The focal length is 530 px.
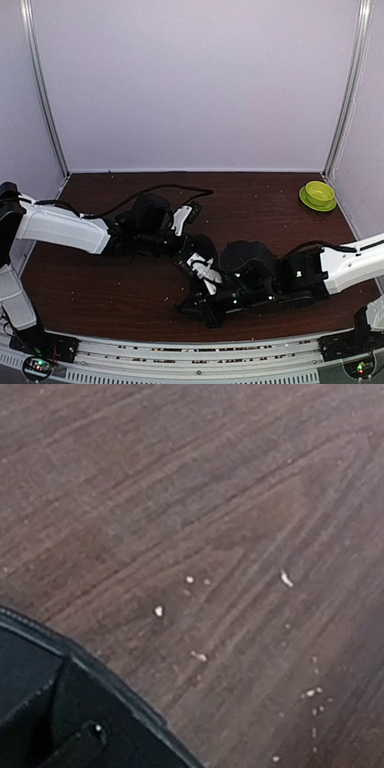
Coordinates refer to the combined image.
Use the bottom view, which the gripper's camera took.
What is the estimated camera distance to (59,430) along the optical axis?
24.4 centimetres

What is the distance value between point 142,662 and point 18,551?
2.65 inches

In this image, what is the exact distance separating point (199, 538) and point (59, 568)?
6.6cm

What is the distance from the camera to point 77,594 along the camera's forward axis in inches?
8.36

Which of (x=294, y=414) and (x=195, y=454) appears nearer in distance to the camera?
(x=195, y=454)

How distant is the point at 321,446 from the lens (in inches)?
12.01

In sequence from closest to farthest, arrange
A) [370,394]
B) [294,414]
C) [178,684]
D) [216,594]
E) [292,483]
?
[178,684] < [216,594] < [292,483] < [294,414] < [370,394]

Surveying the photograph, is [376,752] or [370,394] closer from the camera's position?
[376,752]

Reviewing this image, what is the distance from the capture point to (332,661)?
24.0cm

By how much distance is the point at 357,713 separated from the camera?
9.10 inches

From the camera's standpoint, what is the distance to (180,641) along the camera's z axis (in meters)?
0.218

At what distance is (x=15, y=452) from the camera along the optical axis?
230 mm

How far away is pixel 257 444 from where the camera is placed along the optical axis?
0.937 feet

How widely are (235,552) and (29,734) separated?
5.29 inches

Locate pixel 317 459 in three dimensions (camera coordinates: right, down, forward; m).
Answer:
(0.072, -0.068, 0.299)

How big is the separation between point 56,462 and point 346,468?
169 millimetres

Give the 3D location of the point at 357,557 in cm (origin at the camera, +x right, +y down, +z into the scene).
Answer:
(8.8, -1.0, 27.5)

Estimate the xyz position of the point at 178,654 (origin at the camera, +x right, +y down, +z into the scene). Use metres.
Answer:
(-0.006, 0.032, 0.215)

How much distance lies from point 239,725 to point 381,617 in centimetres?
10.3

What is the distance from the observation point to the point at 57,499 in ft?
0.747

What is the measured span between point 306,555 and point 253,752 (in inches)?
4.13

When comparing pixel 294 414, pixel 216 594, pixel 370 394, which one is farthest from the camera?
pixel 370 394

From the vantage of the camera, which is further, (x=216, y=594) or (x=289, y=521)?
(x=289, y=521)
